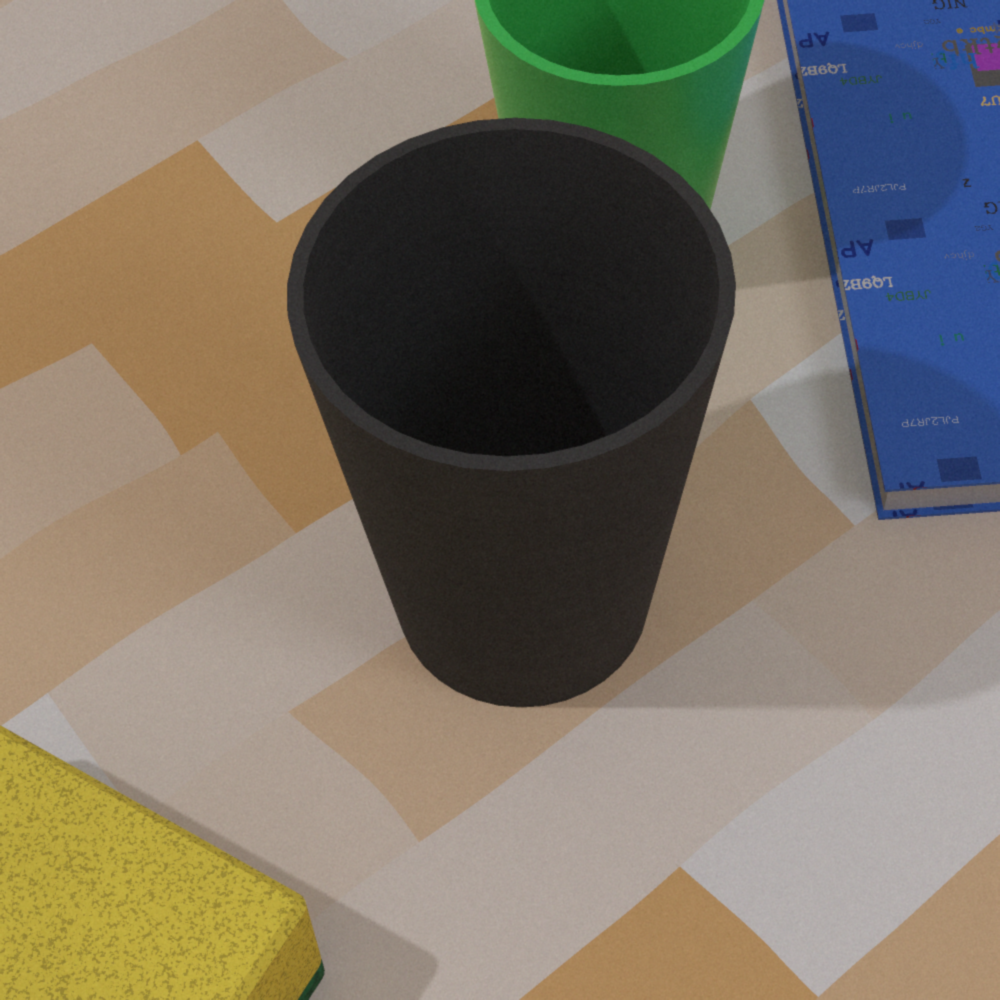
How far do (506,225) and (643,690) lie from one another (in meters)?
0.110

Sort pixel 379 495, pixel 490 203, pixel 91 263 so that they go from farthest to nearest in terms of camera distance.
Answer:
pixel 91 263 → pixel 490 203 → pixel 379 495

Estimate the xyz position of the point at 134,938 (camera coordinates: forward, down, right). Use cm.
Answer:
(39.3, 8.3, -6.9)

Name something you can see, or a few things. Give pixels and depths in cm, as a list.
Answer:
- cup (514, 354): 45.0 cm

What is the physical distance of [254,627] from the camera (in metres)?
0.473

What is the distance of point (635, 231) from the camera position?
0.410 m

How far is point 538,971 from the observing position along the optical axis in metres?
0.427

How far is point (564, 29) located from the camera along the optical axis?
0.503 metres

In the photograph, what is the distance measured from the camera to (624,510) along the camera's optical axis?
15.20 inches

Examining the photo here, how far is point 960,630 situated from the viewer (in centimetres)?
46.8

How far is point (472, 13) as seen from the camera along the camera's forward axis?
578 millimetres

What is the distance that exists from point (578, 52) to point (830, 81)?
7.4 centimetres

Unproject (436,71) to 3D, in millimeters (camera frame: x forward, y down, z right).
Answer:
(566, -117, -17)

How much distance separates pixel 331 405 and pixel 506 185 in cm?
7.1

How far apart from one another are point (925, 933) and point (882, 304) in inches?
6.10

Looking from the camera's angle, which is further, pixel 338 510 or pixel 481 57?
pixel 481 57

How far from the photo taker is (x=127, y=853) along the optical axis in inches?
15.84

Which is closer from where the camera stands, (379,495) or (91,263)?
(379,495)
